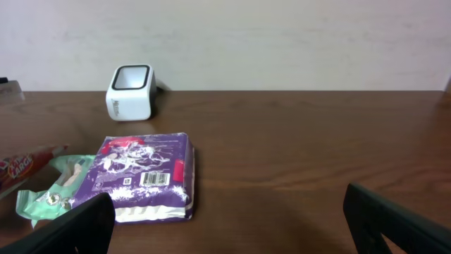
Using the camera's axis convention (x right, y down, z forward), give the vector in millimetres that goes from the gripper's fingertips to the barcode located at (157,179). -73, 25, 159
